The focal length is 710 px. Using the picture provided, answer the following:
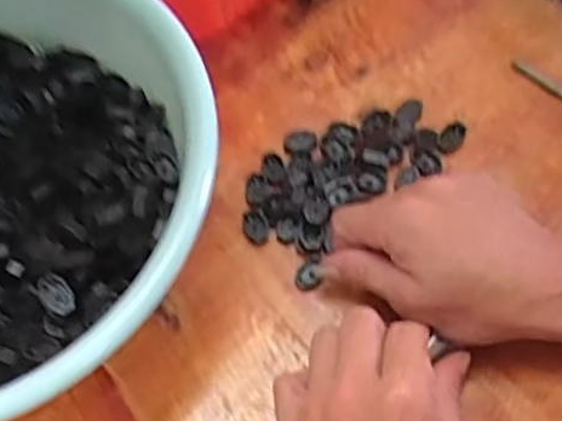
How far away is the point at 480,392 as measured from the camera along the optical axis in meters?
0.395

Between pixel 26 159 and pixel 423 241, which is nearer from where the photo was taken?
pixel 423 241

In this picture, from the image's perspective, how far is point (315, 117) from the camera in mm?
488

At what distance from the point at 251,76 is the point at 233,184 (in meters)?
0.086

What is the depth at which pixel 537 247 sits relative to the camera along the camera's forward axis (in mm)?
372

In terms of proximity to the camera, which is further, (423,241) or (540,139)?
(540,139)

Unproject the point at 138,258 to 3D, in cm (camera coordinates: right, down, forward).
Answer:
(-7.5, 2.6, 36.7)

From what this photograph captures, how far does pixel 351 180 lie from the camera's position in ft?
1.491

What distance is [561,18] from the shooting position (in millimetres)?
513

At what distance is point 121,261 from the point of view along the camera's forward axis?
365 millimetres

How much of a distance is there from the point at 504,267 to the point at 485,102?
6.22 inches

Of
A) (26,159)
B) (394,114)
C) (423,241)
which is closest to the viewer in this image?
(423,241)

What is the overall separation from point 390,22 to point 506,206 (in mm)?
191

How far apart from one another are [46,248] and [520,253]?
0.246 meters

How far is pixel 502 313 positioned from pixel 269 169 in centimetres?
17.5

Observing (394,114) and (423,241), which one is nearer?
(423,241)

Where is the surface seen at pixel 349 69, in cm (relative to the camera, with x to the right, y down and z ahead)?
(4.5, -9.3, 50.4)

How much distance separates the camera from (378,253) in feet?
1.277

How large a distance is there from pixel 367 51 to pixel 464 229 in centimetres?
18.8

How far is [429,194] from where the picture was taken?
14.80 inches

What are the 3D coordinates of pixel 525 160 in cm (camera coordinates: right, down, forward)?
(14.9, -2.8, 46.0)

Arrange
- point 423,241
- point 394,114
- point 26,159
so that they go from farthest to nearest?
point 394,114, point 26,159, point 423,241

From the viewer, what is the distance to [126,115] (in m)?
0.424
